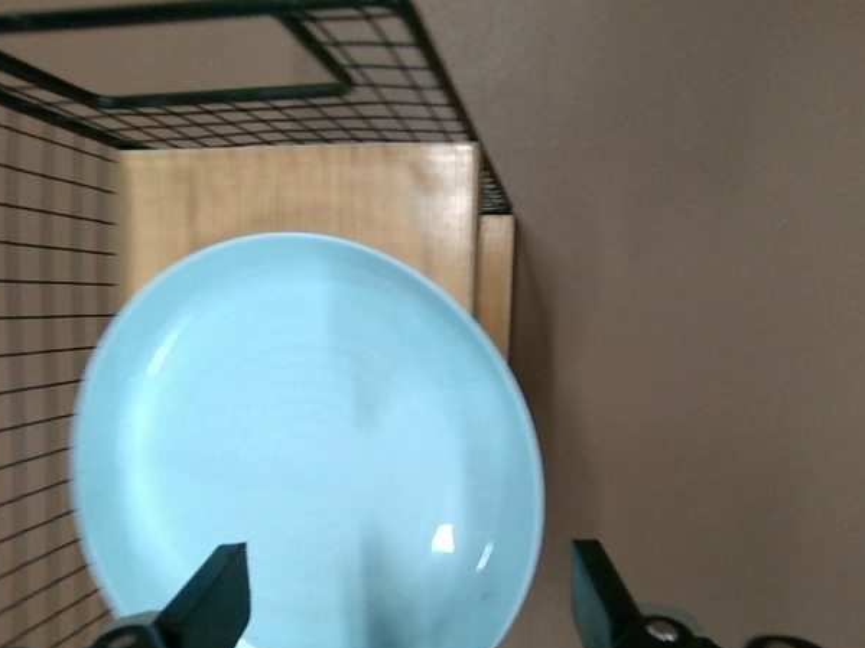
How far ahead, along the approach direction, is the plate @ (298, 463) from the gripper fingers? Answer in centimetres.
3.4
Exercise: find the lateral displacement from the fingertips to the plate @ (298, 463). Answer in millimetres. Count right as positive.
-41
